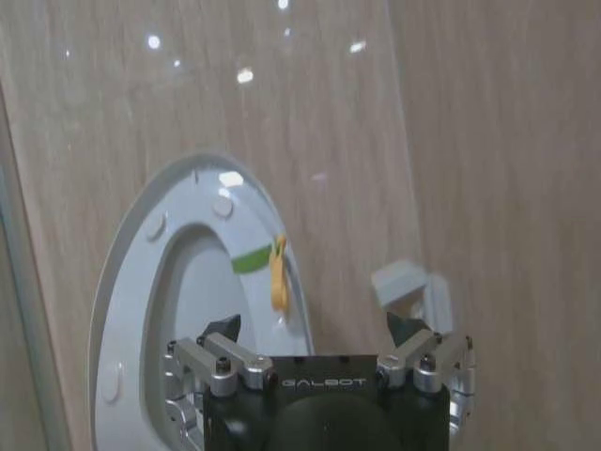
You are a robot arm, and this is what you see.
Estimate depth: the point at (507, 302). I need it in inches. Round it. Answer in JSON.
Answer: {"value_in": 21}
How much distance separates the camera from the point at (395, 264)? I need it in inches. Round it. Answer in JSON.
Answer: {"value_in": 30}
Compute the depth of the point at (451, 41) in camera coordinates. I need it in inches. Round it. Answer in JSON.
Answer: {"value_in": 23}
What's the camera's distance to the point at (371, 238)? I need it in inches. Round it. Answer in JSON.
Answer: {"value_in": 32}
